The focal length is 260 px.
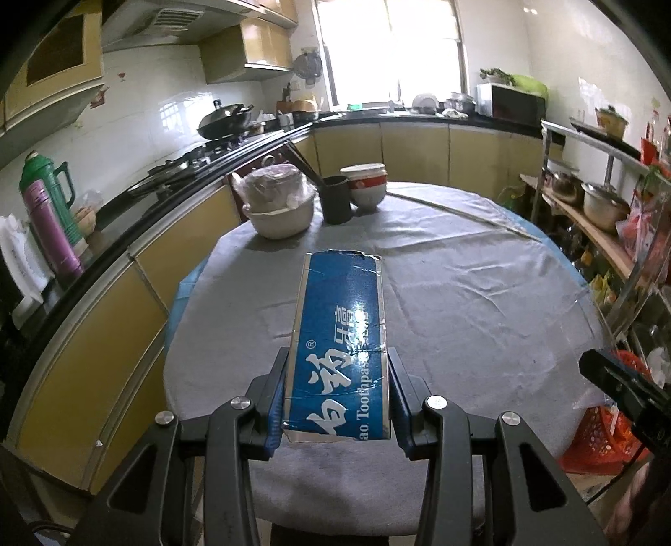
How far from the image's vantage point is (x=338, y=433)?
7.9cm

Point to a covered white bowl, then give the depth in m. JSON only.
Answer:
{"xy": [278, 201], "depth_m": 0.523}

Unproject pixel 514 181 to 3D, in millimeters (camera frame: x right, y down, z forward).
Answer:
(1168, -694, 1269)

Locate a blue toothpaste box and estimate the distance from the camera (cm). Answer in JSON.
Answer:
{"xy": [341, 340], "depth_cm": 10.2}

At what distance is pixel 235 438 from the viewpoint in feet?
0.201

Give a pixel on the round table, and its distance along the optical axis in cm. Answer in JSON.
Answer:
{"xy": [461, 294], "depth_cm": 38.2}

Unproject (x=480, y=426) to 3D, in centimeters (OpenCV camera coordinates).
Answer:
(4.8, 4.5, 6.6)

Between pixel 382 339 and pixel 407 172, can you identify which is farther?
pixel 407 172

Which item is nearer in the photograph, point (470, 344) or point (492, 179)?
point (470, 344)

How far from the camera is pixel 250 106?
1088mm

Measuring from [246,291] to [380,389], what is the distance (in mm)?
415

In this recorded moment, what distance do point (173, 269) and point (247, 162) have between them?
1.667 ft

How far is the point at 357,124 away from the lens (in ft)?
4.438

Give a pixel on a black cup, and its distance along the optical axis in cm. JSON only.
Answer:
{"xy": [335, 199], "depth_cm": 57.8}

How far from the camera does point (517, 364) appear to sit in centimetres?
27.0

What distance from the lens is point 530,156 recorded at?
1.123m

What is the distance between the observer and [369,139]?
4.586ft

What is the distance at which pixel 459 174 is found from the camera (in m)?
1.377

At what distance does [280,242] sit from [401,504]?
544 millimetres

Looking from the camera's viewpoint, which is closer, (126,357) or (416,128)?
(126,357)

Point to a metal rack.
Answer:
[593, 144]

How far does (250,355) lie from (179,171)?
0.592 metres
